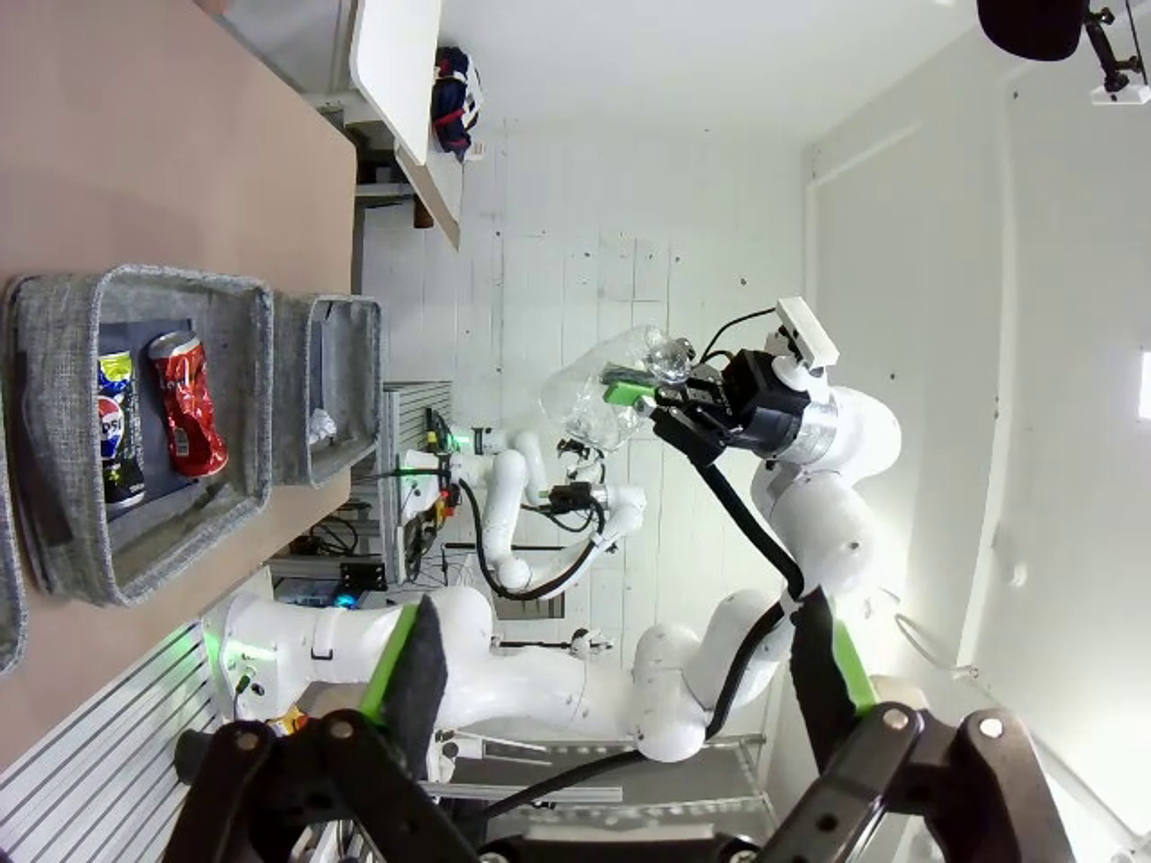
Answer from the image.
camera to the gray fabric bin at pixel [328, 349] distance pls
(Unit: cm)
91.0cm.
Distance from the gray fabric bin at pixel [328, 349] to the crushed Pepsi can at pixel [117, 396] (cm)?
54.7cm.
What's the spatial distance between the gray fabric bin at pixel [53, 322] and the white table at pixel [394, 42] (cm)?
110.8cm.
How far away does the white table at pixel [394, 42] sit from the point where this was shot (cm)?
111.4cm.
